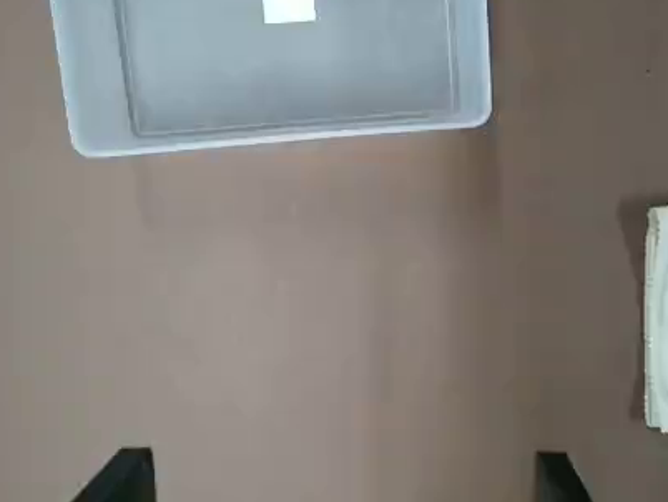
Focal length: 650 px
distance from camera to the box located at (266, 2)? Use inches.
The depth is 22.7 in.
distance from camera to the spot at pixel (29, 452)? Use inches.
The depth is 26.1 in.
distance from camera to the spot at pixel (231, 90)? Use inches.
The depth is 23.4 in.
